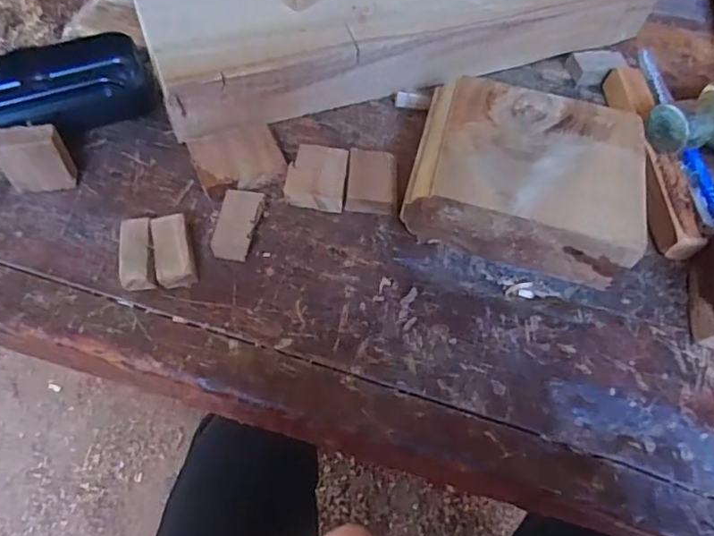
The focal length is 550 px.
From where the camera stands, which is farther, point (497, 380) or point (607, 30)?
point (607, 30)

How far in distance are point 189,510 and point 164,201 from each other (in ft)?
1.36

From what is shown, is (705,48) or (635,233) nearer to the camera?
(635,233)

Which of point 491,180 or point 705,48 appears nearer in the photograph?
point 491,180

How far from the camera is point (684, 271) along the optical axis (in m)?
0.28

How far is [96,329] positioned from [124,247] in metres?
0.04

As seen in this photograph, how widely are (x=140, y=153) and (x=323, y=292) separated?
12.6 centimetres

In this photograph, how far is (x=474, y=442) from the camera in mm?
228

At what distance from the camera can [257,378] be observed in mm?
232

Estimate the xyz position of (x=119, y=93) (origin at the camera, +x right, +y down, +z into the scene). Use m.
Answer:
(-0.132, -0.096, 0.301)

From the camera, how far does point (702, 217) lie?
278 mm

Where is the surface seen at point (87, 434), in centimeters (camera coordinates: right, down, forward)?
(-51.7, 31.7, 107.7)

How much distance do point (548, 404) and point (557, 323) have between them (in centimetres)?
3.9

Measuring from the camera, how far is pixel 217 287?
0.25m

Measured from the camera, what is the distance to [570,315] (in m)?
0.26

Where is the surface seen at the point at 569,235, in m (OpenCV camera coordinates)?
(0.093, -0.014, 0.242)

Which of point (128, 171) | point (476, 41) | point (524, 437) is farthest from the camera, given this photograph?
point (476, 41)

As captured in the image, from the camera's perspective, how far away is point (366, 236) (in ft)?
0.89

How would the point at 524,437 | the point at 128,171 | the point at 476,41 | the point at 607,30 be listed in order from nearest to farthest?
the point at 524,437 < the point at 128,171 < the point at 476,41 < the point at 607,30

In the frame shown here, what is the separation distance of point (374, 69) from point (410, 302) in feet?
0.45

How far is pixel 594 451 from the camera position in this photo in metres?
0.24

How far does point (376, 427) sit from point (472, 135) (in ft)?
0.46

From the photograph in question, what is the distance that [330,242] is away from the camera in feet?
0.88
